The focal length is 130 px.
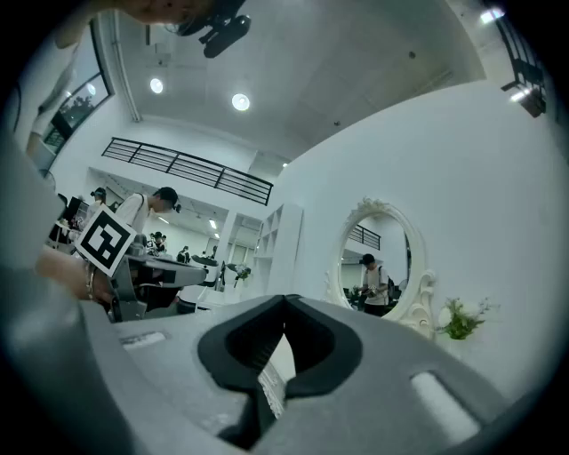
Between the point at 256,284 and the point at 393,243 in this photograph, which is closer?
the point at 393,243

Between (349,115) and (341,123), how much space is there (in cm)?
36.4

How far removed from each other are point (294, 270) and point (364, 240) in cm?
81.1

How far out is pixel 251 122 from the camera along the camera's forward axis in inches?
143.74

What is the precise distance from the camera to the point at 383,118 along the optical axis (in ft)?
2.42

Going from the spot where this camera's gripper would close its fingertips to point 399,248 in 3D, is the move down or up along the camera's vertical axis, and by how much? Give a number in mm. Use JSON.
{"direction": "down", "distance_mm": 52}

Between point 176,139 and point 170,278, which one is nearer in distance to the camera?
point 170,278

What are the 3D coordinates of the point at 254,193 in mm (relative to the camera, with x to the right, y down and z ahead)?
(-890, -986, 3782)

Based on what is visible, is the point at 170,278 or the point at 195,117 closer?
the point at 170,278

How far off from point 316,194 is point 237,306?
4.823 ft

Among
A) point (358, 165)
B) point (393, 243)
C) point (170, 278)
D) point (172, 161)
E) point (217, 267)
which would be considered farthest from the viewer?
point (172, 161)

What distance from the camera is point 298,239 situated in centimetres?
148.1

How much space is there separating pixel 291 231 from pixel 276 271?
1.497 ft

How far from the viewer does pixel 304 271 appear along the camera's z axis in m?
1.21

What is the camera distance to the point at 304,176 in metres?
1.90

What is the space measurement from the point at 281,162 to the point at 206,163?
272.0 cm

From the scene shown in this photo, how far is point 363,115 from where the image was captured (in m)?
3.12

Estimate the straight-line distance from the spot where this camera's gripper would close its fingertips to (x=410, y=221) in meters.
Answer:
0.68

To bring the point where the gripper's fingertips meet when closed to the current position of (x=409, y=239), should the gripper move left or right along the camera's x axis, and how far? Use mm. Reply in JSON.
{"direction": "right", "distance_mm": 568}

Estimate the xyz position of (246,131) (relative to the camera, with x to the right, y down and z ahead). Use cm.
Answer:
(-130.5, -326.0, 387.9)

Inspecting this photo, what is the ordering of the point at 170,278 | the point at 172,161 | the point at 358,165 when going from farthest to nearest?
the point at 172,161, the point at 358,165, the point at 170,278

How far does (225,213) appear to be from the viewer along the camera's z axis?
3594 millimetres

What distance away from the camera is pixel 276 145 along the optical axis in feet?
14.21

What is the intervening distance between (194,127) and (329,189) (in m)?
5.33

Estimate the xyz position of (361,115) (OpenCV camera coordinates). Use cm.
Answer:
(238.4, -348.6, 313.6)

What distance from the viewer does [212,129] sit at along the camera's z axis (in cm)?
372.2

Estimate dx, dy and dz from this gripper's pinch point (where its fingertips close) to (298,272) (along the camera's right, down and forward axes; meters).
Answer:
(0.137, 0.400, 1.185)
